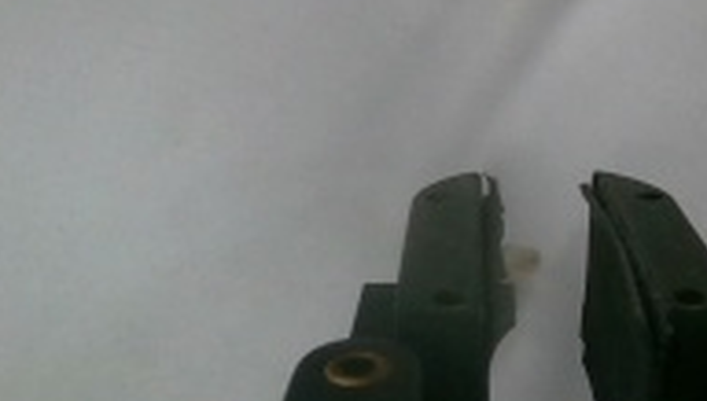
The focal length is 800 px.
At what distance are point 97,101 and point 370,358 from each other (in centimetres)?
7.0

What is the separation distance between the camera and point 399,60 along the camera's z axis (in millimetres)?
123

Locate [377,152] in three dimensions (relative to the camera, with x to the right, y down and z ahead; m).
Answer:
(0.004, -0.007, 0.122)

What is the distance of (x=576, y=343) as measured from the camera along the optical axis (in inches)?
4.69

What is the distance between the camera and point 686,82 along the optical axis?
12.3cm

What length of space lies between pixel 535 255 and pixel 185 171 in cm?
5.4

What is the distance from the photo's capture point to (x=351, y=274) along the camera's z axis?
0.120m

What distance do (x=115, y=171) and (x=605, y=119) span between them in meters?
0.074

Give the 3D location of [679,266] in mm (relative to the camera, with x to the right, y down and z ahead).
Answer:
(33, 7, 77)

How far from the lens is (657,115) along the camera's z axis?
12.3 cm

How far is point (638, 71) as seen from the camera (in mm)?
124

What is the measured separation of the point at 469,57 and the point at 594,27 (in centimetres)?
2.1

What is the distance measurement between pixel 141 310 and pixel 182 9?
4.5cm

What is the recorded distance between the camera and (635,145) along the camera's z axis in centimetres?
12.3

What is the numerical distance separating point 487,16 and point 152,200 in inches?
2.28

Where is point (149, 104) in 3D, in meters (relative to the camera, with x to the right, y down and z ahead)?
(-0.029, -0.014, 0.123)

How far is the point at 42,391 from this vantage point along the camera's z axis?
0.119 meters

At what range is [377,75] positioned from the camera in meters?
0.123
